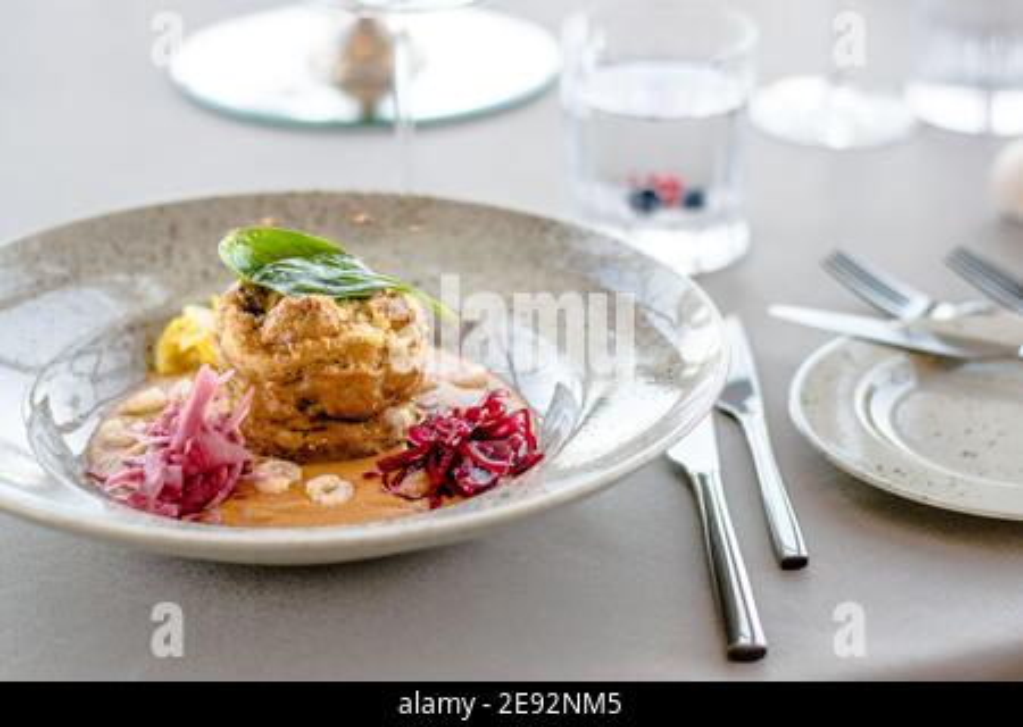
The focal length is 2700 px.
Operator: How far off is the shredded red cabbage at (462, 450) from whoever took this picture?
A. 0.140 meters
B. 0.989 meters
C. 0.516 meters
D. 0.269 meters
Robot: B
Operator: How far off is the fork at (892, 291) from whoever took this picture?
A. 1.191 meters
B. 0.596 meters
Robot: A
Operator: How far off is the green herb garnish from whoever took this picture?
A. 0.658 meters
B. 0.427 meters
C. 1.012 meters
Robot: C
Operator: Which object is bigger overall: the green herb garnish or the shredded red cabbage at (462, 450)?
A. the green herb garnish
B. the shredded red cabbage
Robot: A
